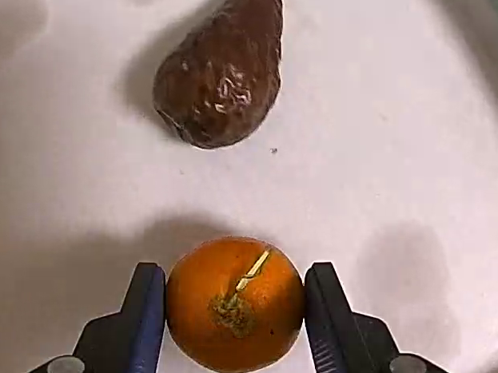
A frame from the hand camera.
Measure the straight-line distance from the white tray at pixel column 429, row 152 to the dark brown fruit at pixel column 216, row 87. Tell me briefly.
It comes to 7.2 cm.
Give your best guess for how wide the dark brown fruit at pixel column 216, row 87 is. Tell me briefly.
roughly 3.0 cm
